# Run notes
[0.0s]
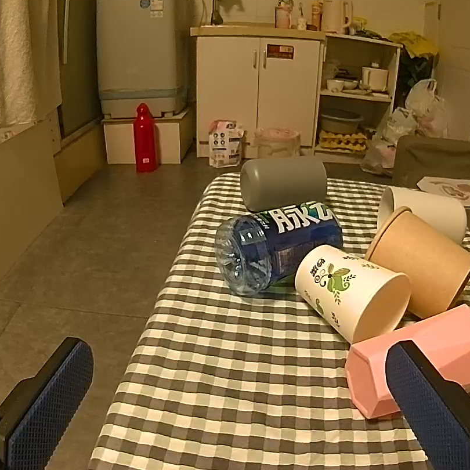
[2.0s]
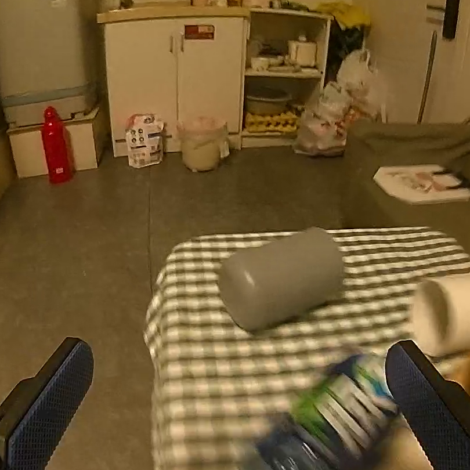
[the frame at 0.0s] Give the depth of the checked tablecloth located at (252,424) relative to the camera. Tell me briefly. 21.3cm or so.
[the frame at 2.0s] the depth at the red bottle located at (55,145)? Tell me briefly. About 150.4cm.
